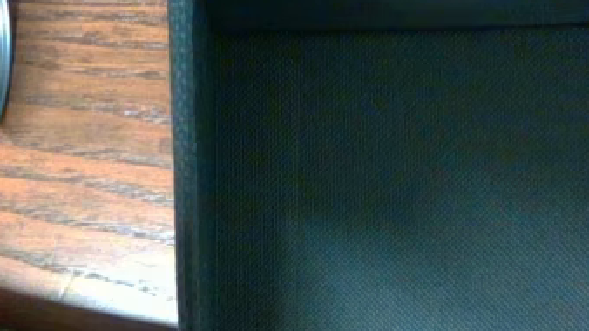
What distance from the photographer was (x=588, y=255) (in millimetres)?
151

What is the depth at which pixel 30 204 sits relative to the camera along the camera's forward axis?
0.157 m

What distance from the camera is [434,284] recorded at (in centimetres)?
15.2

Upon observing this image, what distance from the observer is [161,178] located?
155mm

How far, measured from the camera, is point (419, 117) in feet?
0.497

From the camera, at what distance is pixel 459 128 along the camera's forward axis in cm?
15.1

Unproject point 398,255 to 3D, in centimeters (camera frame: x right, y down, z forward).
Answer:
(2.6, 2.3, 15.2)

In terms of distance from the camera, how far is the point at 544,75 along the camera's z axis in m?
0.150

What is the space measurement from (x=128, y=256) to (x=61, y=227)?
22 millimetres

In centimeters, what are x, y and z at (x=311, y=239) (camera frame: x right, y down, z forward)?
(0.4, 2.0, 15.2)

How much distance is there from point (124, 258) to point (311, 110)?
67 mm

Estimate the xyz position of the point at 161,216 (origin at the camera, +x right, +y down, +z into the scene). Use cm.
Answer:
(-3.8, 1.4, 15.6)

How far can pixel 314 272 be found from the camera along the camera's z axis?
152mm

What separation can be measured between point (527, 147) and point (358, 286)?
0.175 ft

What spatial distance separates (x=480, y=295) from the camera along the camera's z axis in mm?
152

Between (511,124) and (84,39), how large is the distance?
0.115 metres

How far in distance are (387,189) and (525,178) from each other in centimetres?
3.2

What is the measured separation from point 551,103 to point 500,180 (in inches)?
0.84
